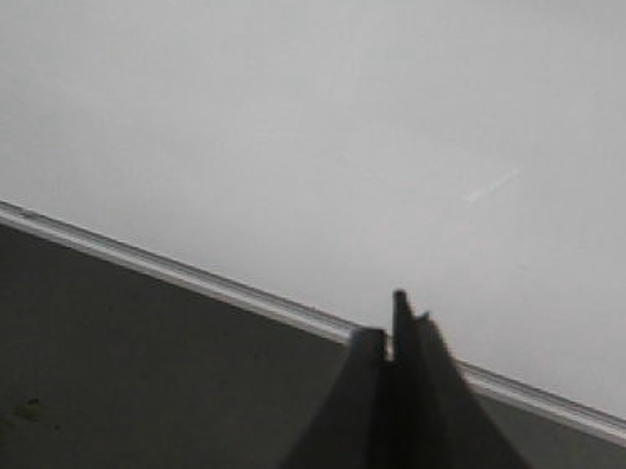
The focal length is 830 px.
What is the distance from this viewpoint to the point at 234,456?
1156 millimetres

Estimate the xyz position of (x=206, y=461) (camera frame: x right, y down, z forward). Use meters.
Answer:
(-0.140, 0.300, 1.159)

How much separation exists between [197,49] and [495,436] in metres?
0.37

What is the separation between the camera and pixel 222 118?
1.452 feet

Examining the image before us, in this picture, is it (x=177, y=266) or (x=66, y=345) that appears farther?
(x=66, y=345)

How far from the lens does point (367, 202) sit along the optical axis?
0.44 metres

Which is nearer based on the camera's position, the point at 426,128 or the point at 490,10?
the point at 490,10

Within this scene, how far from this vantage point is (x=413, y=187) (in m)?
0.42

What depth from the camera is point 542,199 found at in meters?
0.39

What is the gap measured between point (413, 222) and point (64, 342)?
2.986ft

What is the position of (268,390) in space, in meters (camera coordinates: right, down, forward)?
(-0.060, 0.214, 1.179)

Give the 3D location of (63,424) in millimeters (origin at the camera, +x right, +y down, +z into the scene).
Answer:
(-336, 255, 1195)

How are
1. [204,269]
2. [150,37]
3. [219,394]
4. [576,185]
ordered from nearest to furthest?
[576,185]
[150,37]
[204,269]
[219,394]

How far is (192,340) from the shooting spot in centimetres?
121.3

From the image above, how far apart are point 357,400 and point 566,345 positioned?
37.0cm

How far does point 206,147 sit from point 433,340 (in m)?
0.36

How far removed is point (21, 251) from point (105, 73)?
2.923 feet

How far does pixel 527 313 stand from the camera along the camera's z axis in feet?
1.43

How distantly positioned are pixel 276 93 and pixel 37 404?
0.92 metres

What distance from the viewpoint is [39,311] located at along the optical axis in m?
1.25

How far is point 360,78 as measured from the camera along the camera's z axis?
396mm

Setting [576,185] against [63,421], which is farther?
[63,421]

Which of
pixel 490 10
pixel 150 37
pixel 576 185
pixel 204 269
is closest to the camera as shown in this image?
pixel 490 10
